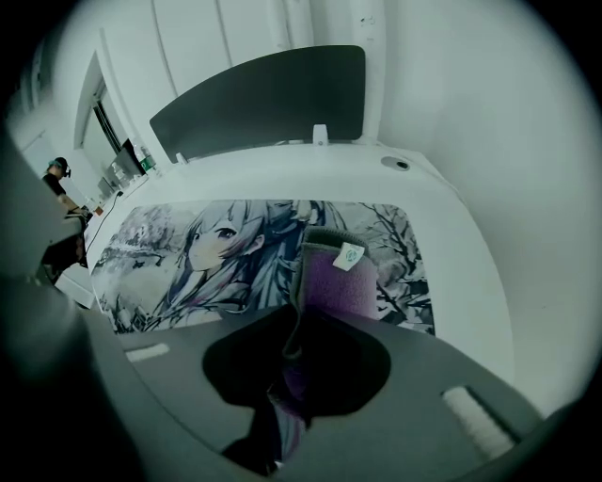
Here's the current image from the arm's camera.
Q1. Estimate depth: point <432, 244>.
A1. ~14.2 cm

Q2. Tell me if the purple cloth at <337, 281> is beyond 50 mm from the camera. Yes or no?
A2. Yes

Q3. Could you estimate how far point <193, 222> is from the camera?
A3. ~21.7 cm

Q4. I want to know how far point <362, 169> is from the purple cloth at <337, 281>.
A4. ~24.3 cm

